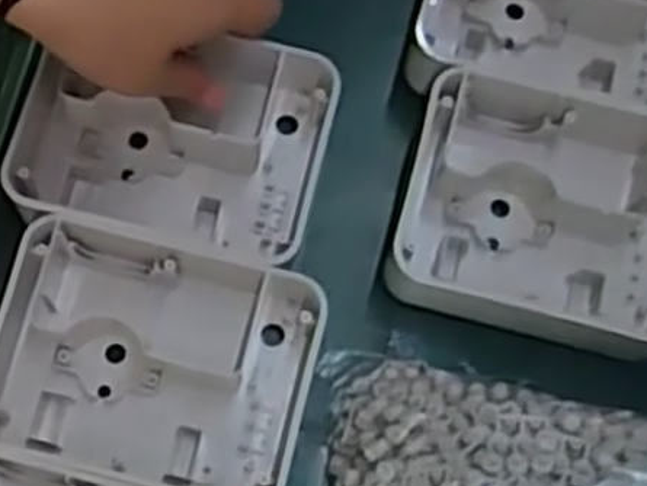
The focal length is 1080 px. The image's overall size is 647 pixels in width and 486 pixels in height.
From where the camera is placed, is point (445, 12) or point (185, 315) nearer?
point (185, 315)

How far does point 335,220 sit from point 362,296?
40 mm

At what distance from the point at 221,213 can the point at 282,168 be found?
3.9cm

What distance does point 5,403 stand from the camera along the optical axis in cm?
42.7

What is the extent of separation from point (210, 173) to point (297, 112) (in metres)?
0.050

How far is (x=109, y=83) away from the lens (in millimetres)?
394

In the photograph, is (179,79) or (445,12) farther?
(445,12)

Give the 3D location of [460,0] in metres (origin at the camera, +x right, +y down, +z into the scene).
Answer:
(0.063, -0.113, 0.516)

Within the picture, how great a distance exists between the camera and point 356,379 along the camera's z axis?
46.7 centimetres

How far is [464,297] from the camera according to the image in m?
0.449

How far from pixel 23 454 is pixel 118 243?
9.4cm

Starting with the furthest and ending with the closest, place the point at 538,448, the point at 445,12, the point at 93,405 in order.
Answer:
the point at 445,12
the point at 93,405
the point at 538,448

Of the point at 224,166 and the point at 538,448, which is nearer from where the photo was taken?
the point at 538,448

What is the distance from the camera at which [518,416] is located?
0.420 meters

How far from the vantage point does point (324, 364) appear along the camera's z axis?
470 millimetres

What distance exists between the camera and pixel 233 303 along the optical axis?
0.468 meters

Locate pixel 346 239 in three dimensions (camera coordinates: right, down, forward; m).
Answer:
(0.010, -0.001, 0.488)

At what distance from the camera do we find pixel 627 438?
408 millimetres

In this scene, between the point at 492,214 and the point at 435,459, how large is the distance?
0.127 meters

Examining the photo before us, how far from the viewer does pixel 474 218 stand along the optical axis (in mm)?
490

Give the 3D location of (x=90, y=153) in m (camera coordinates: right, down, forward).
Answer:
(-0.104, -0.040, 0.480)

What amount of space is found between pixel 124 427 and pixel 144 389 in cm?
1.8

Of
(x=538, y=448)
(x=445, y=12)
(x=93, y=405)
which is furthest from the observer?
(x=445, y=12)
